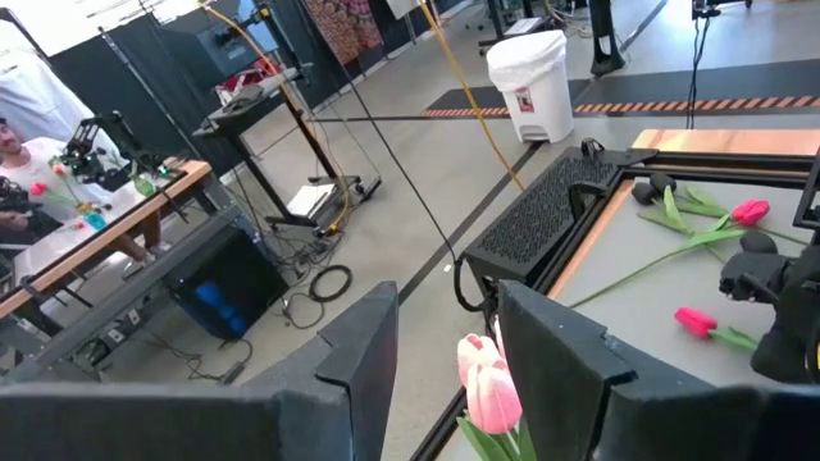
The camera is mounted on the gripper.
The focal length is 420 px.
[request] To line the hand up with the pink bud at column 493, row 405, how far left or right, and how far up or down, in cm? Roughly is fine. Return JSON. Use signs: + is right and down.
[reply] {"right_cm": 4, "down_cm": 12}
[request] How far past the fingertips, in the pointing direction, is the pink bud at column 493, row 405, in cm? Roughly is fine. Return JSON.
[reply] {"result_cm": 10}
